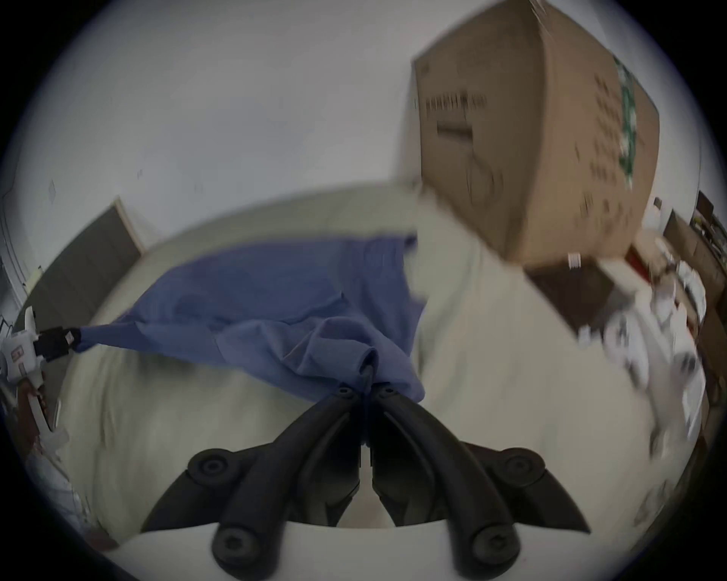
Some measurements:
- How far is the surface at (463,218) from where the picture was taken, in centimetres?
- 45 cm.
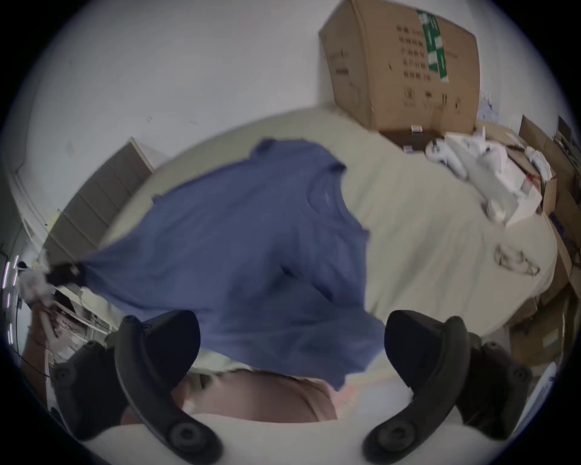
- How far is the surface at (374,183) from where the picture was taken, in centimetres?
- 30 cm.
